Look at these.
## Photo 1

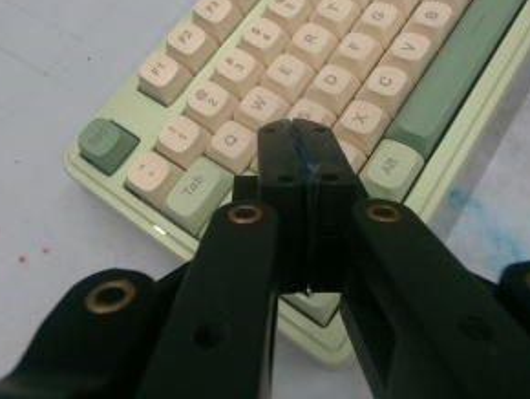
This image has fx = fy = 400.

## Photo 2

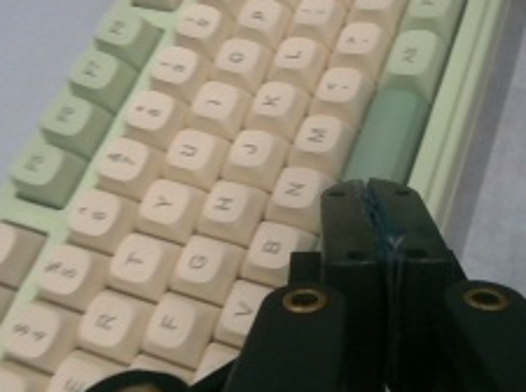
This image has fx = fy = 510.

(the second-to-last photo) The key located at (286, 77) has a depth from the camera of 6.4 inches.
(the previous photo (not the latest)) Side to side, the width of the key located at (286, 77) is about 0.6 inches.
